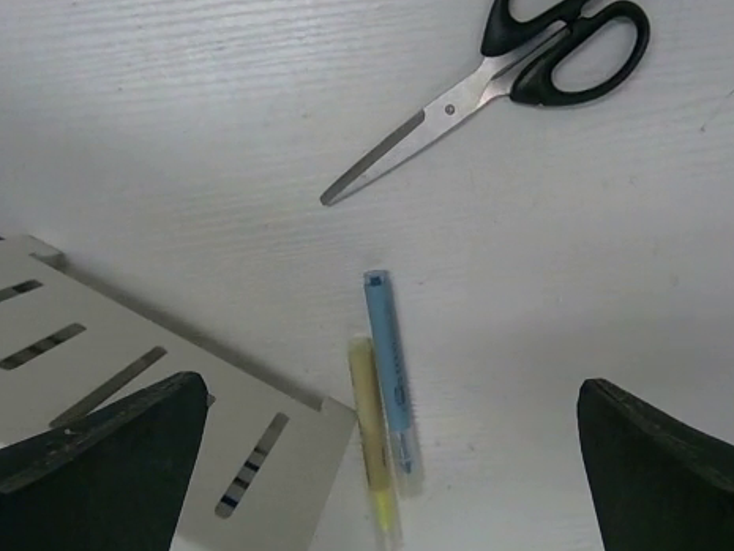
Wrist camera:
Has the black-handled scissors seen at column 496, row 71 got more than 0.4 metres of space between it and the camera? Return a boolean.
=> False
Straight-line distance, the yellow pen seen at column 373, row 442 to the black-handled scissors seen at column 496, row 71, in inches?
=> Approximately 7.3 inches.
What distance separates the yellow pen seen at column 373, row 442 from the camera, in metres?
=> About 0.309 metres from the camera.
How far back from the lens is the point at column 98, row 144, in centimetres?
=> I'd say 30.3 centimetres.
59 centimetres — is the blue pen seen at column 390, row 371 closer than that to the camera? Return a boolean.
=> True
